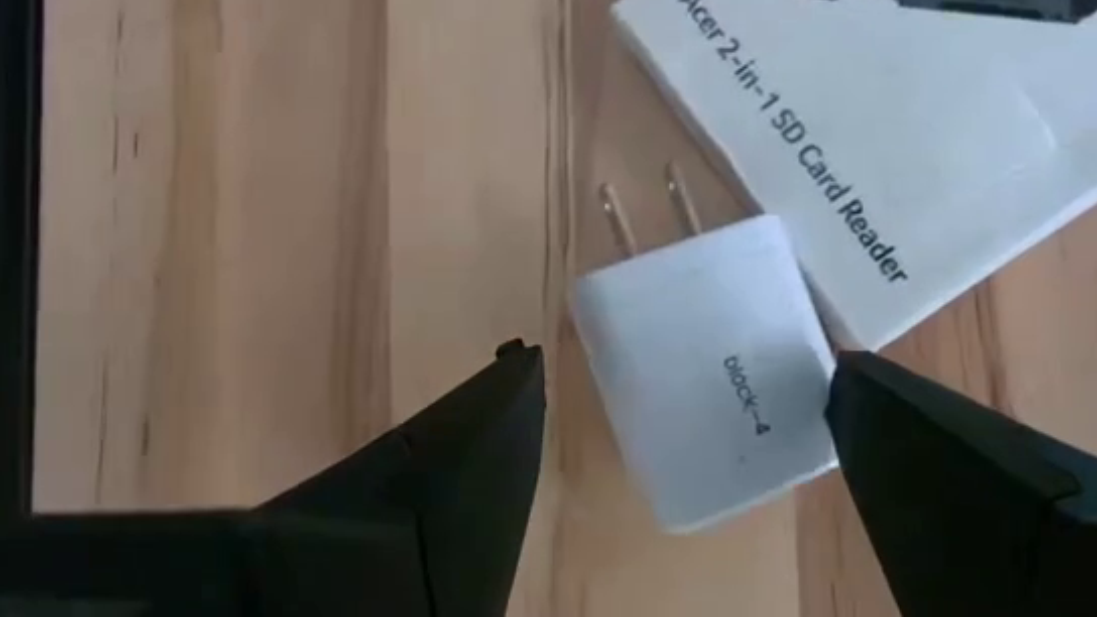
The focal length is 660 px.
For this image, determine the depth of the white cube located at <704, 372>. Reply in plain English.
Along the camera's viewing axis, the white cube located at <704, 372> is 109 millimeters out.
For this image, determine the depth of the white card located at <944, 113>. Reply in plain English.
Along the camera's viewing axis, the white card located at <944, 113> is 118 millimeters out.
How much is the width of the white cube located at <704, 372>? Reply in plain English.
To fit around the white cube located at <704, 372>, the fingers should spread 39 millimeters.
